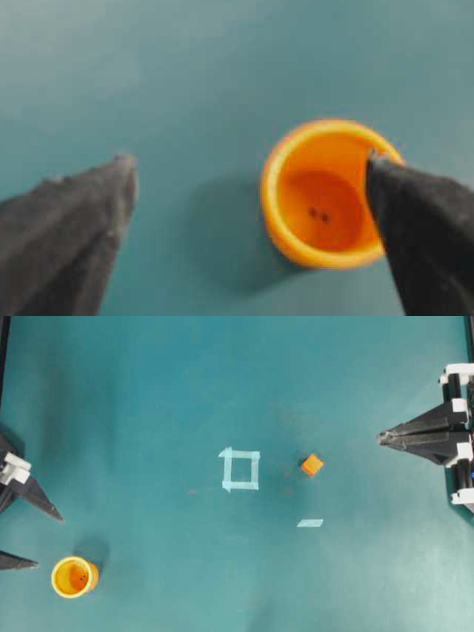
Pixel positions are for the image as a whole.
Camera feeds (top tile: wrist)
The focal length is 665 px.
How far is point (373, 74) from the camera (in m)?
0.357
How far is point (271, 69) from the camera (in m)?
0.355
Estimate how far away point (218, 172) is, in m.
0.333
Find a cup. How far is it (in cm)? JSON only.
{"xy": [322, 196], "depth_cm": 31.5}
